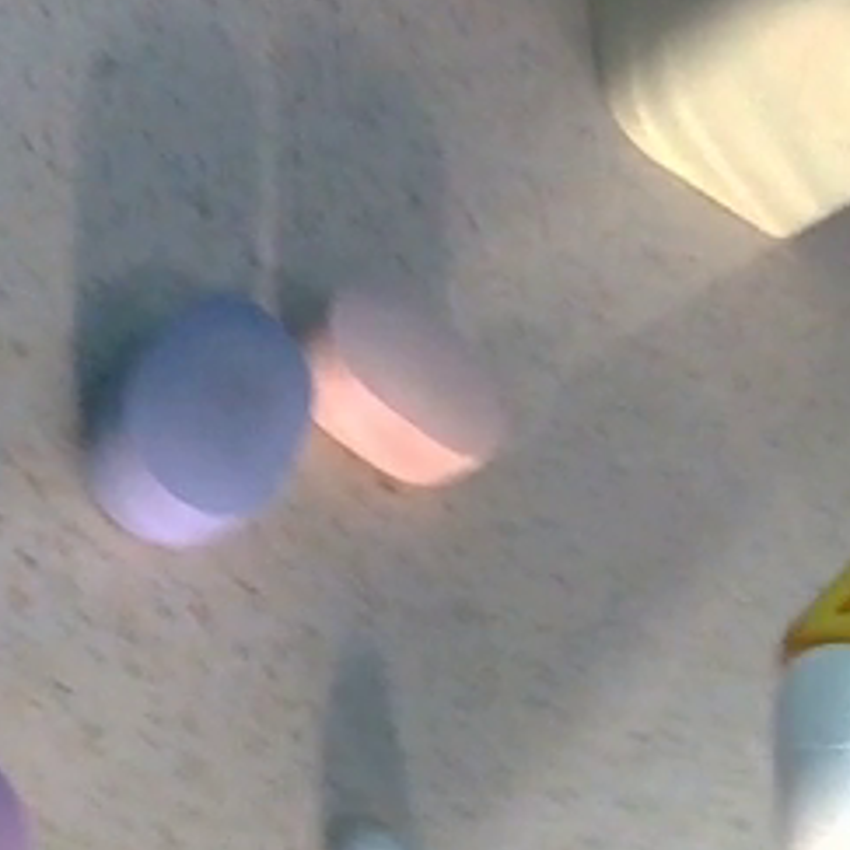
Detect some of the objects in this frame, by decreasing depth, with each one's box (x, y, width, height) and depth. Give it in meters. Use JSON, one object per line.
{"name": "pink round object", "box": [311, 290, 196, 196], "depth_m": 0.331}
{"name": "purple round object", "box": [91, 297, 220, 252], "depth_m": 0.285}

